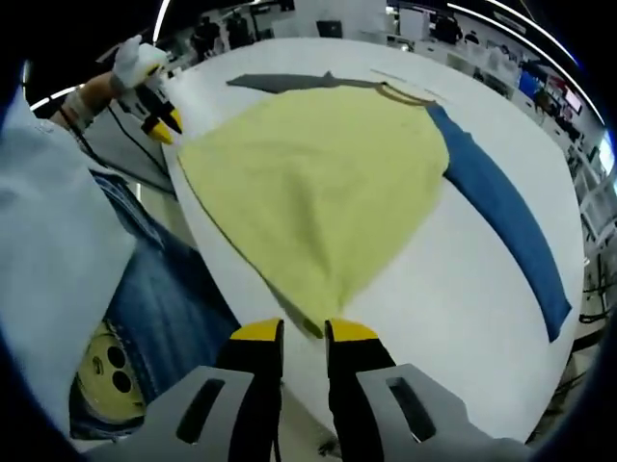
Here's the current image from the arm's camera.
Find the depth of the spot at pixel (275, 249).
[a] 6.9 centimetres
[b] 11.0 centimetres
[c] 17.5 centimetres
c
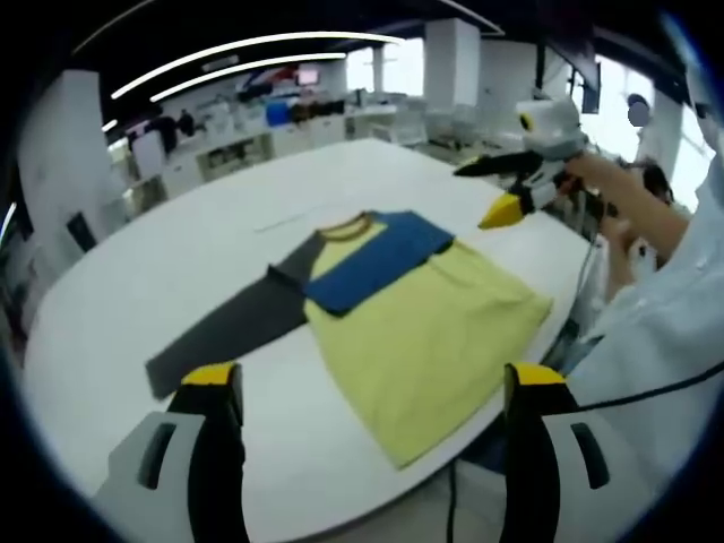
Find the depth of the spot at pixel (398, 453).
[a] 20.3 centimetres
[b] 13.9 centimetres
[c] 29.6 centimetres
a
